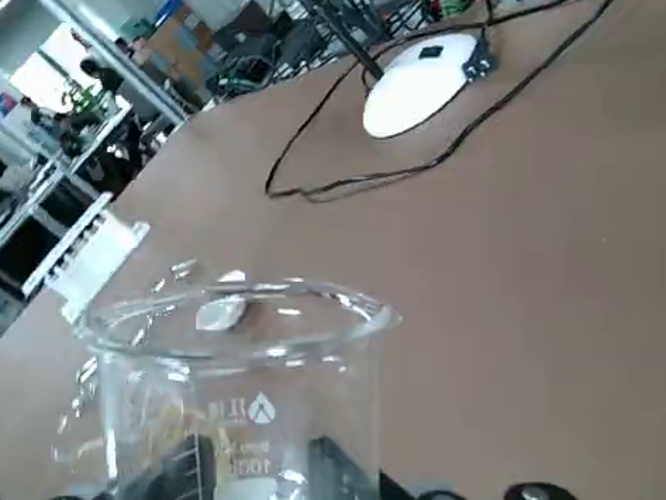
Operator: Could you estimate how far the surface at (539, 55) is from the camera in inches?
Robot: About 18.2 in from the camera.
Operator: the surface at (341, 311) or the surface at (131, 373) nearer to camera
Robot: It's the surface at (131, 373).
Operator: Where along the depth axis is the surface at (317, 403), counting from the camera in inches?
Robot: Approximately 5.2 in.
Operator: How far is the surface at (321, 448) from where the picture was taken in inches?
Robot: Estimated at 4.5 in.
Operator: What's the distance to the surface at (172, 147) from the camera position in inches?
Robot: Looks like 53.9 in.
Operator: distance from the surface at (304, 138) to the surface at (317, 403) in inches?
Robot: The distance is about 24.5 in.
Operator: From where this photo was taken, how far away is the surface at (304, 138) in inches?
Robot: Estimated at 28.6 in.
